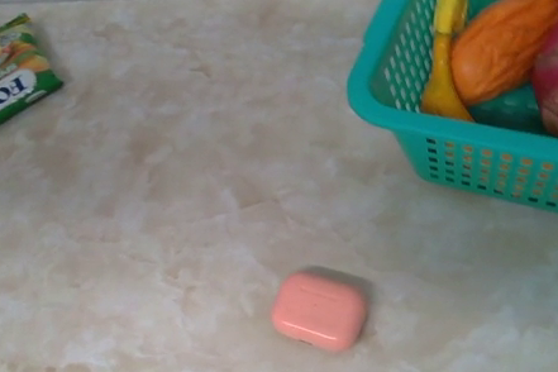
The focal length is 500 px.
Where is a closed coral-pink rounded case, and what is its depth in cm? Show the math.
Location: (320, 309)
Opposite edges: (278, 296), (362, 325)
Apparent size = sqrt((362 - 278)^2 + (325 - 296)^2) = 89 px
Physical size ≈ 5.8 cm
Depth = focal length * physical size / apparent size = 500 * 5.8 / 89 = 32.6 cm
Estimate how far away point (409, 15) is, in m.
0.323
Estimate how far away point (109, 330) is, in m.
0.376
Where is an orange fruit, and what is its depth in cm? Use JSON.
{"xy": [506, 38], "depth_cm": 33.9}
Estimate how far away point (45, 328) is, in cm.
39.2
